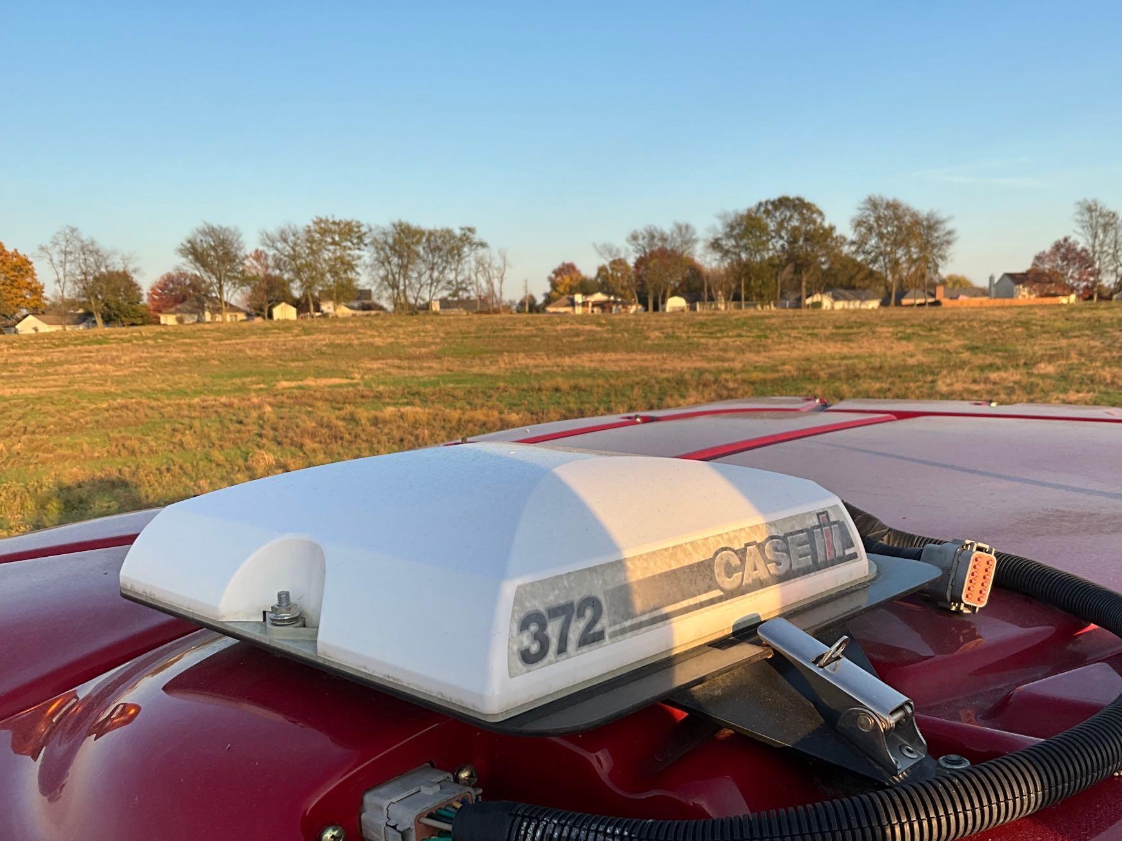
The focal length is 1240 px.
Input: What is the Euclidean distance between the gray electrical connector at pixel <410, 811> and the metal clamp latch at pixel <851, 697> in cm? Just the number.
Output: 20.5
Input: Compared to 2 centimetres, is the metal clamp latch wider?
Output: yes
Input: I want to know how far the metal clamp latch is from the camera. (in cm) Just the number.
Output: 56.2
